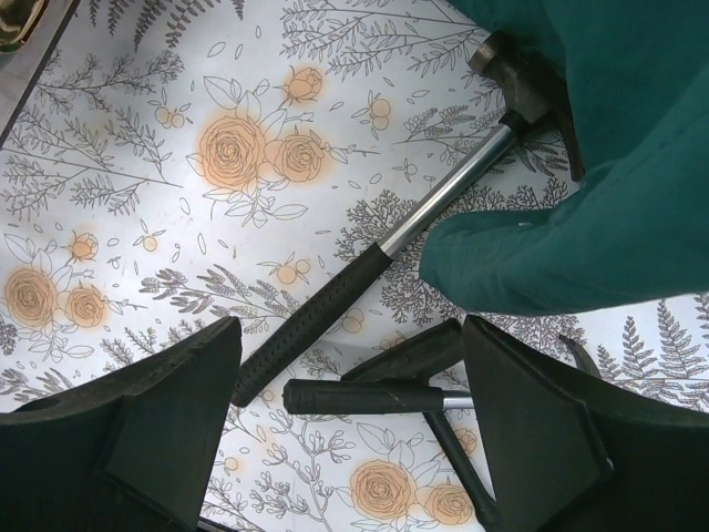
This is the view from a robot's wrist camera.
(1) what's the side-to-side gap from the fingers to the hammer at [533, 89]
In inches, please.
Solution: I'd say 3.4 in to the right.
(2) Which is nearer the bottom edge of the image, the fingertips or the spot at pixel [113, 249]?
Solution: The fingertips are closer to the bottom edge than the spot at pixel [113, 249].
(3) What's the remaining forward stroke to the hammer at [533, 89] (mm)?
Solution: 116 mm or so.
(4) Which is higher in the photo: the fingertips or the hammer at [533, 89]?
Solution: The hammer at [533, 89] is higher in the photo.
